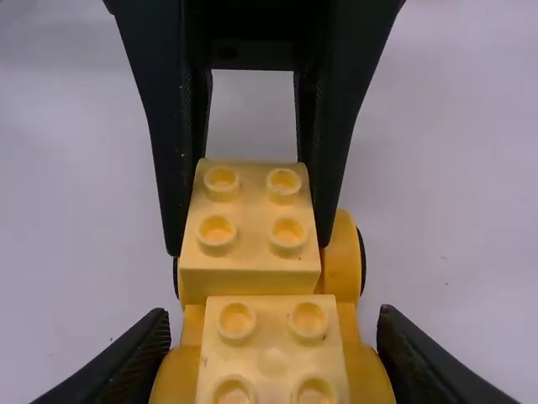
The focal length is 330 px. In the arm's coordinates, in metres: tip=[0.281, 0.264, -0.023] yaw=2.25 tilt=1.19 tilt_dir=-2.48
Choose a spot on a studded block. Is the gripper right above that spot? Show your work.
Studded block: at (271, 337)
Going straight down, the gripper lands at: (272, 326)
Error right in the picture ≈ 0.000 m
Error up in the picture ≈ -0.011 m
Picture right, in the arm's axes = (cos(yaw), sin(yaw)) = (cos(2.25), sin(2.25)) = (-0.628, 0.778)
Picture up, in the arm's axes = (-sin(yaw), cos(yaw)) = (-0.778, -0.628)
Move = error right × picture right + error up × picture up = 0.000 × (-0.628, 0.778) + (-0.011) × (-0.778, -0.628) = (0.009, 0.007) m
New position = tip + move = (0.281, 0.264) + (0.009, 0.007) = (0.290, 0.271) m
Length of the move = √(0.009² + 0.007²) = 0.011 m
Lined up (within 0.02 m)? 0.011 < 0.02, so yes
